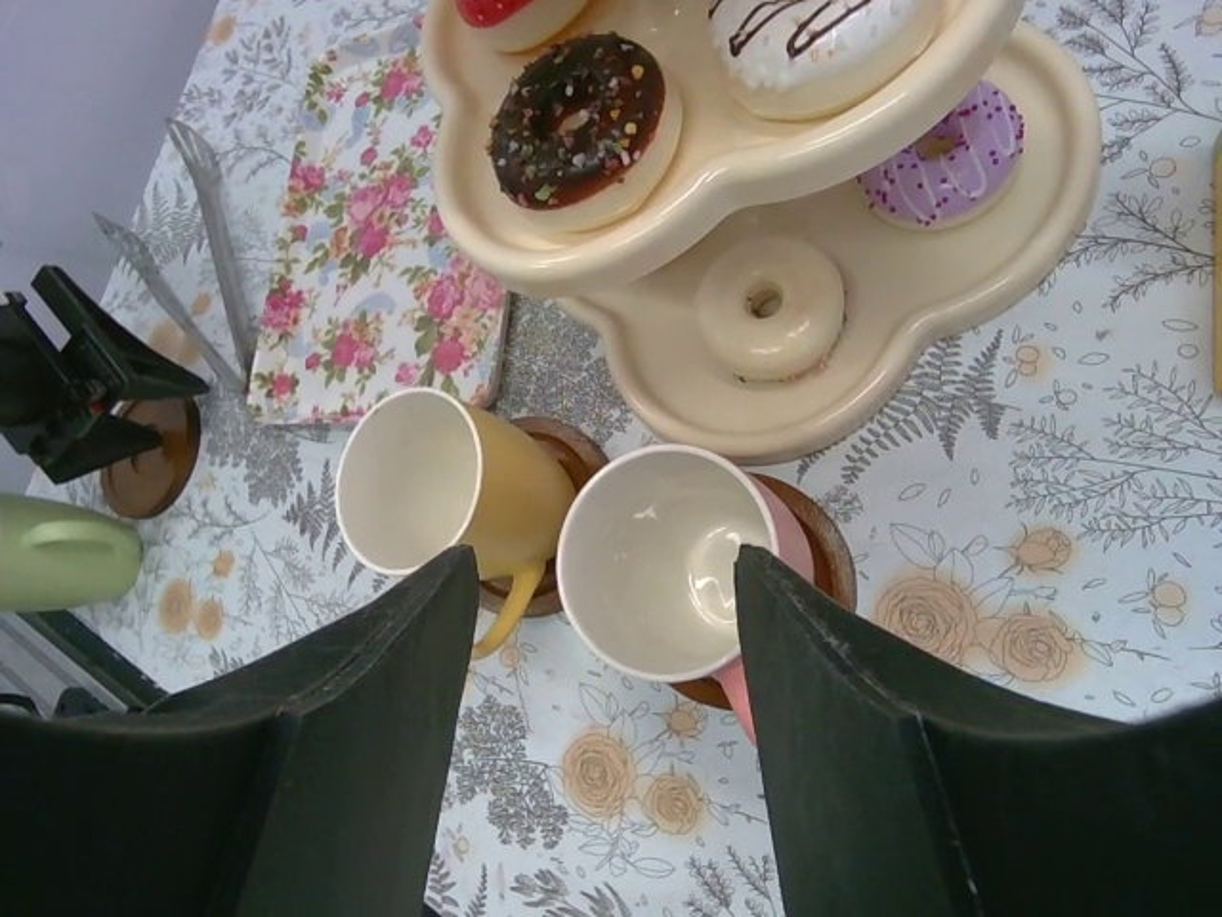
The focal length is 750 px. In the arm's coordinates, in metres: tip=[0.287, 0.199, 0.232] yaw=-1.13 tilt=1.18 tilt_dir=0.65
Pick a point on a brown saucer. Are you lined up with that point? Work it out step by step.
Brown saucer: at (833, 562)
Spot straight below the gripper: (831, 620)
Error right in the picture ≈ 0.005 m
Error up in the picture ≈ 0.025 m
Picture right, in the arm's axes = (cos(yaw), sin(yaw)) = (cos(-1.13), sin(-1.13)) = (0.427, -0.904)
Picture up, in the arm's axes = (-sin(yaw), cos(yaw)) = (0.904, 0.427)
Move = error right × picture right + error up × picture up = 0.005 × (0.427, -0.904) + 0.025 × (0.904, 0.427) = (0.025, 0.006) m
New position = tip + move = (0.287, 0.199) + (0.025, 0.006) = (0.312, 0.205) m
Distance to move = √(0.025² + 0.006²) = 0.026 m
Lined up (within 0.02 m)? 0.026 ≥ 0.02, so no
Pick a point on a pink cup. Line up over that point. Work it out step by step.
Pink cup: at (655, 530)
Spot straight below the gripper: (831, 620)
Error right in the picture ≈ -0.058 m
Error up in the picture ≈ 0.036 m
Picture right, in the arm's axes = (cos(yaw), sin(yaw)) = (cos(-1.13), sin(-1.13)) = (0.427, -0.904)
Picture up, in the arm's axes = (-sin(yaw), cos(yaw)) = (0.904, 0.427)
Move = error right × picture right + error up × picture up = -0.058 × (0.427, -0.904) + 0.036 × (0.904, 0.427) = (0.008, 0.068) m
New position = tip + move = (0.287, 0.199) + (0.008, 0.068) = (0.295, 0.267) m
Distance to move = √(0.008² + 0.068²) = 0.068 m
Lined up to begin with (within 0.02 m)? 0.068 ≥ 0.02, so no
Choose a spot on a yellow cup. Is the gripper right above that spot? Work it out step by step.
Yellow cup: at (440, 476)
Spot straight below the gripper: (831, 620)
Error right in the picture ≈ -0.168 m
Error up in the picture ≈ 0.070 m
Picture right, in the arm's axes = (cos(yaw), sin(yaw)) = (cos(-1.13), sin(-1.13)) = (0.427, -0.904)
Picture up, in the arm's axes = (-sin(yaw), cos(yaw)) = (0.904, 0.427)
Move = error right × picture right + error up × picture up = -0.168 × (0.427, -0.904) + 0.070 × (0.904, 0.427) = (-0.008, 0.182) m
New position = tip + move = (0.287, 0.199) + (-0.008, 0.182) = (0.279, 0.381) m
Distance to move = √((-0.008)² + 0.182²) = 0.182 m
Lined up (within 0.02 m)? 0.182 ≥ 0.02, so no
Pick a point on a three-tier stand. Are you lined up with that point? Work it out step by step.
Three-tier stand: at (749, 180)
Spot straight below the gripper: (831, 620)
Error right in the picture ≈ 0.016 m (measured in the arm's xy plane; from this camera angle, the point appears left of the landing spot)
Error up in the picture ≈ 0.124 m
Picture right, in the arm's axes = (cos(yaw), sin(yaw)) = (cos(-1.13), sin(-1.13)) = (0.427, -0.904)
Picture up, in the arm's axes = (-sin(yaw), cos(yaw)) = (0.904, 0.427)
Move = error right × picture right + error up × picture up = 0.016 × (0.427, -0.904) + 0.124 × (0.904, 0.427) = (0.119, 0.038) m
New position = tip + move = (0.287, 0.199) + (0.119, 0.038) = (0.406, 0.237) m
Distance to move = √(0.119² + 0.038²) = 0.125 m
Lined up (within 0.02 m)? 0.125 ≥ 0.02, so no
